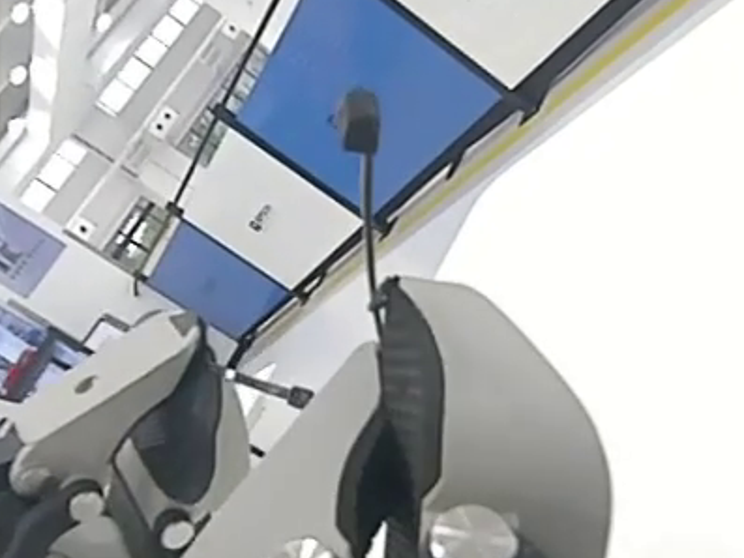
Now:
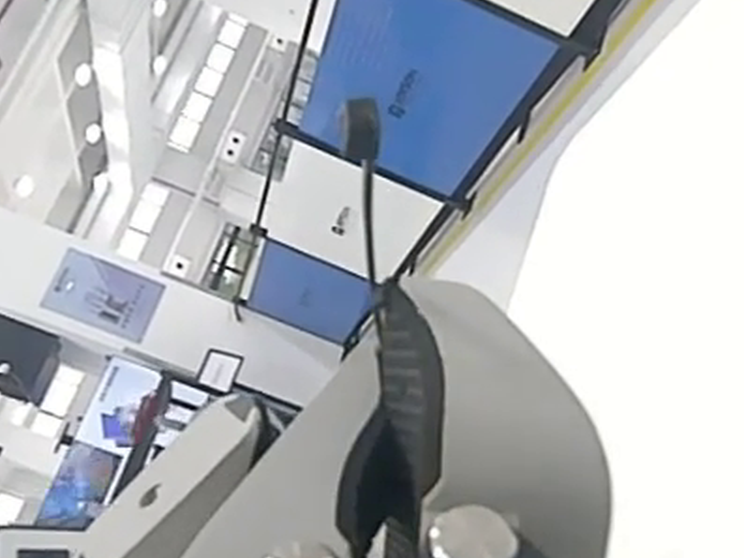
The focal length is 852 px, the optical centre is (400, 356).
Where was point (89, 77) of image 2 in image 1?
[25, 17]
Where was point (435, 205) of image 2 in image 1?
[356, 222]
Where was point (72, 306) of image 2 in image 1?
out of view
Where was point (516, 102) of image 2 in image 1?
[451, 140]
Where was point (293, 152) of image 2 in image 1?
[225, 140]
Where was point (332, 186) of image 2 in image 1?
[259, 181]
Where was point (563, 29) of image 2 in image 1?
[508, 81]
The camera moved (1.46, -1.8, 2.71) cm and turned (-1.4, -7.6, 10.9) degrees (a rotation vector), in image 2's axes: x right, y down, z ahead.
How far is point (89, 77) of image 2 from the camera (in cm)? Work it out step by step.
In image 1: (25, 17)
Lens distortion: too large to triangulate
Estimated depth: about 693.8 cm
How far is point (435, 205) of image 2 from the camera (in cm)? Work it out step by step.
In image 1: (356, 222)
Lens distortion: small
Without the rotation = (356, 222) rotated by (1.4, 7.6, -10.9) degrees = (442, 201)
Shift in x = 442 - 435 = 7 px, too small to triangulate
Estimated depth: about 437.8 cm
